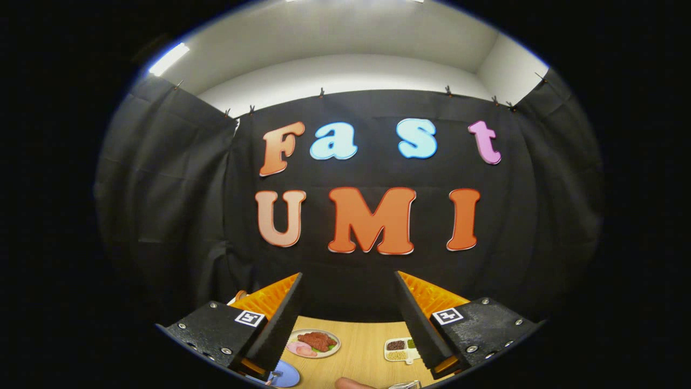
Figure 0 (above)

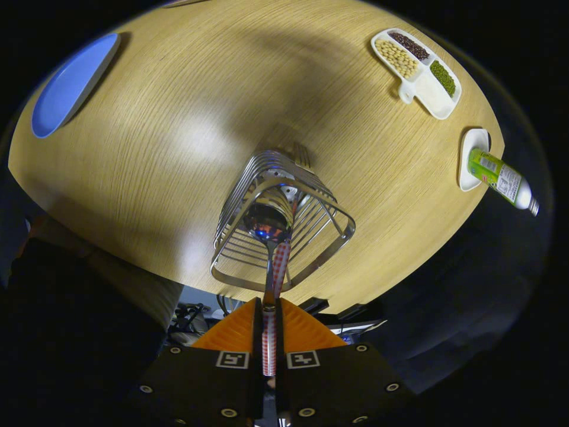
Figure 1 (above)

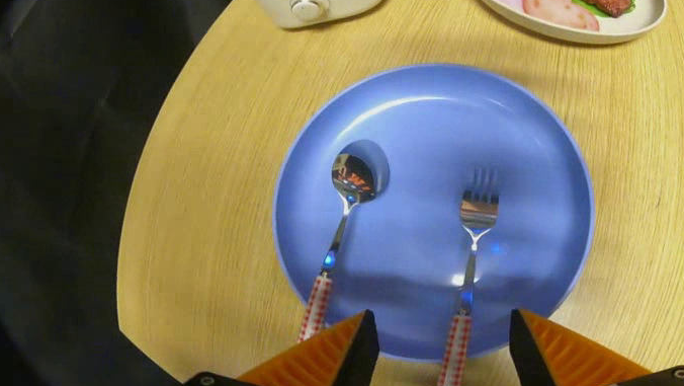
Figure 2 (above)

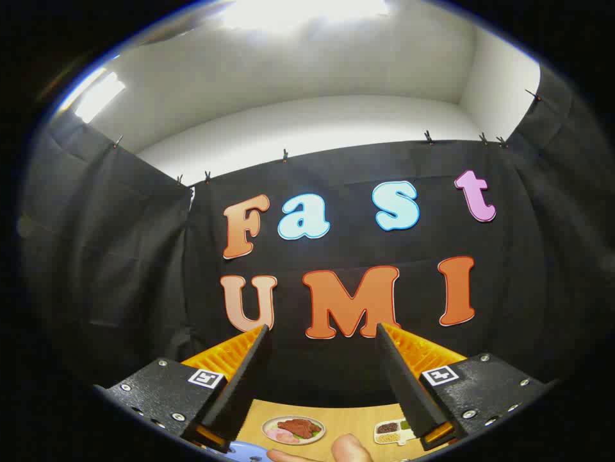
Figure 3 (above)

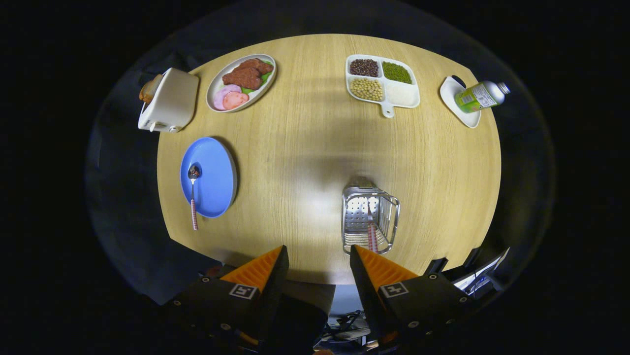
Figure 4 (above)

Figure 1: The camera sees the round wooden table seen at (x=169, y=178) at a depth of eighteen centimetres.
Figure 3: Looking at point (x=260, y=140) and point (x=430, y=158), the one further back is point (x=260, y=140).
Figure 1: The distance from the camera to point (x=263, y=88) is fourteen centimetres.
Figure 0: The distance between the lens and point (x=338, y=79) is seventy-nine centimetres.
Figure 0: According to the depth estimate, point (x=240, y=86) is ninety-six centimetres from the camera.
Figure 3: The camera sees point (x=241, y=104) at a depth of one hundred thirty-eight centimetres.
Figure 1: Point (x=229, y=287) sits thirty-one centimetres from the camera.
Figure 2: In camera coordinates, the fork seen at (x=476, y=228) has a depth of twenty centimetres.
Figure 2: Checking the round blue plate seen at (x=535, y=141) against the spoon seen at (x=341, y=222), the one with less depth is the round blue plate.
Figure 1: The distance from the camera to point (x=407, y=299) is sixty-one centimetres.
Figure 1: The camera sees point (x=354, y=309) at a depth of forty-two centimetres.
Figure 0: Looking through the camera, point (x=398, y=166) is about fifty-eight centimetres away.
